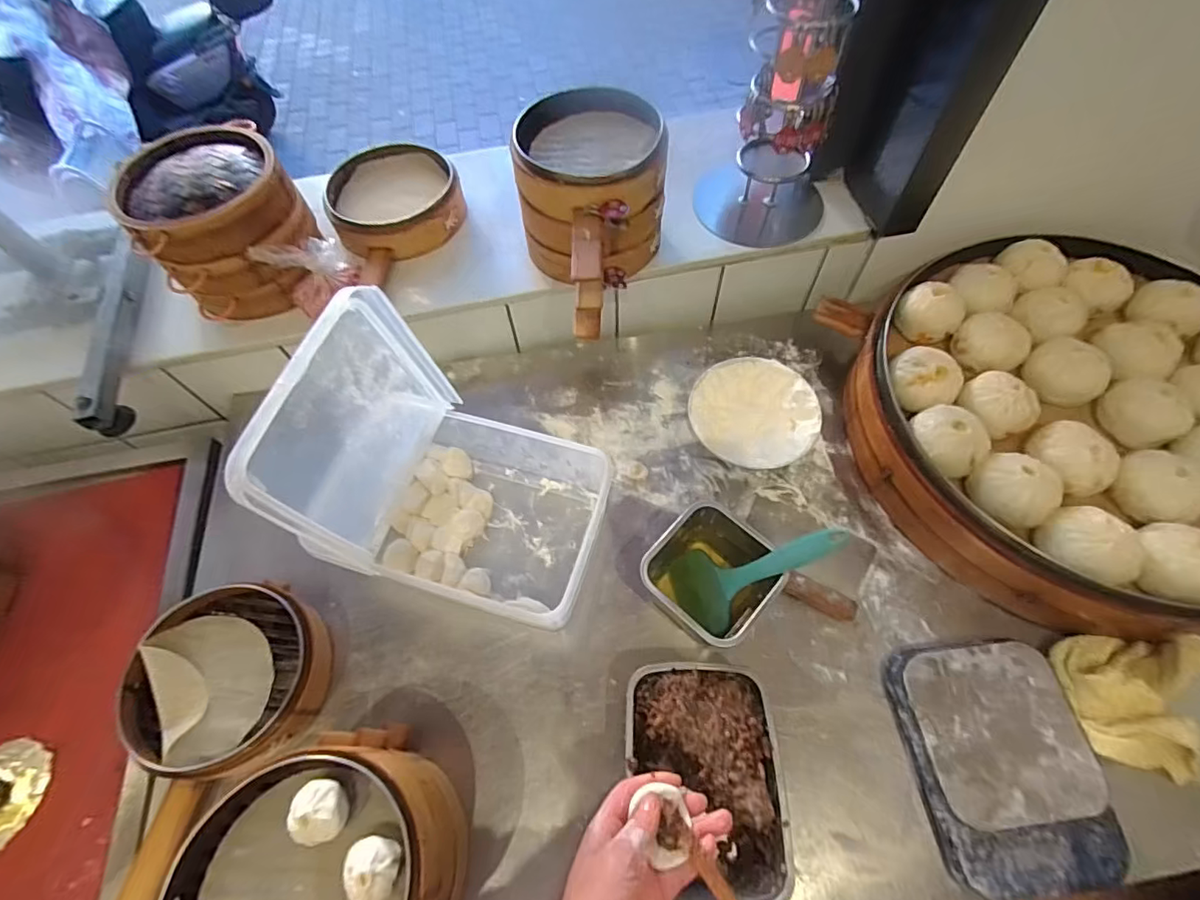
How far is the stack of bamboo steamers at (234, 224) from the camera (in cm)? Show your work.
Edge pixels: (168, 134), (280, 314)
Physical size: about 26.5 cm
Size in the image = sqrt((280 - 168)^2 + (314 - 134)^2) = 212 px
Focal length: about 540 px
Distance from the camera = focal length * physical size / size in the image = 540 * 26.5 / 212 = 67.5 cm
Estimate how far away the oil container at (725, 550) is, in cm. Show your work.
Edge pixels: (657, 538), (758, 618)
Physical size: about 13.6 cm
Size in the image = sqrt((758 - 657)^2 + (618 - 538)^2) = 129 px
Distance from the camera = focal length * physical size / size in the image = 540 * 13.6 / 129 = 56.9 cm
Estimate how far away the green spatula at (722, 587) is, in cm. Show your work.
Edge pixels: (707, 632), (842, 529)
Physical size: about 17.0 cm
Size in the image = sqrt((842 - 707)^2 + (632 - 529)^2) = 170 px
Distance from the camera = focal length * physical size / size in the image = 540 * 17.0 / 170 = 54.0 cm
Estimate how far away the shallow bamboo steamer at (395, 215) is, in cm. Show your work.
Edge pixels: (337, 237), (459, 176)
Physical size: about 19.0 cm
Size in the image = sqrt((459 - 337)^2 + (237 - 176)^2) = 136 px
Distance from the camera = focal length * physical size / size in the image = 540 * 19.0 / 136 = 75.4 cm
